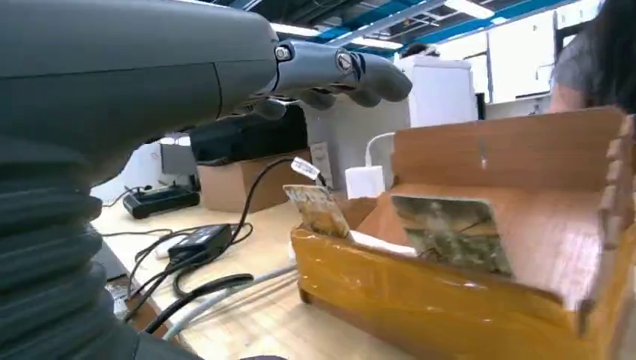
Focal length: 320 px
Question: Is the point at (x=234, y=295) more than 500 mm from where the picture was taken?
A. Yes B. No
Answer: B.

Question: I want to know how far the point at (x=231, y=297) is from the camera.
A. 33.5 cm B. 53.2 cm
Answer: A.

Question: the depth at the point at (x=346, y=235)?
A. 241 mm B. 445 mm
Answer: A.

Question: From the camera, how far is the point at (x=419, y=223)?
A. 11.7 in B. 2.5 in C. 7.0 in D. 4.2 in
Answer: C.

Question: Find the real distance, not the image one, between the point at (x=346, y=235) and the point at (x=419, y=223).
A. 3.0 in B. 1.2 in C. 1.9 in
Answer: A.

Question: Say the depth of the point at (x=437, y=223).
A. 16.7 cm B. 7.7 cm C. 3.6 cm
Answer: A.

